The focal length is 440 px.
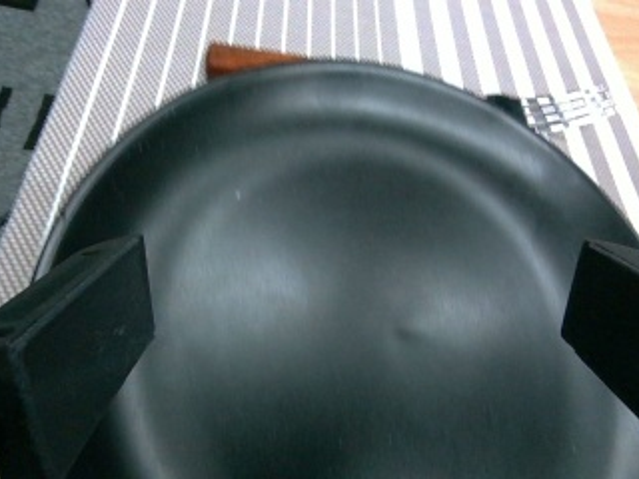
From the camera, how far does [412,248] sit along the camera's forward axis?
16.9 centimetres

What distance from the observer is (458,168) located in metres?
0.190

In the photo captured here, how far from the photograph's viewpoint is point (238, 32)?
8.36 inches

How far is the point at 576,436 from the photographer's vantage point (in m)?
0.145

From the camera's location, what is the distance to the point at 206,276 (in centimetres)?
14.4

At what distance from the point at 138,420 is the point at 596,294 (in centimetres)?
11.4

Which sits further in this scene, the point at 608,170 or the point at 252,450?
the point at 608,170

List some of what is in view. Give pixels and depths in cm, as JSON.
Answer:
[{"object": "plate", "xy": [344, 262], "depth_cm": 16.0}]

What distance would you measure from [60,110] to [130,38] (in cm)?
5.0

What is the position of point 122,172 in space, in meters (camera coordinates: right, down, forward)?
(-0.062, -0.021, 0.136)

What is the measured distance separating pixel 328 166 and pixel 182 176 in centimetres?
5.7

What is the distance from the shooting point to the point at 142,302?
8.4 centimetres

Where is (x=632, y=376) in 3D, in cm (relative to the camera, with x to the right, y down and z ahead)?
(5.6, 2.5, 7.7)

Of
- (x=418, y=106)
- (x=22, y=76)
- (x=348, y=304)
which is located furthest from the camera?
(x=22, y=76)

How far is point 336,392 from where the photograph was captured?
0.450ft

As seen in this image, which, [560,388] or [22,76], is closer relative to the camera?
[560,388]

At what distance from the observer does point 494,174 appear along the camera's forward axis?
18.9 cm

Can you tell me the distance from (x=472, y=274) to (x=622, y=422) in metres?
0.069
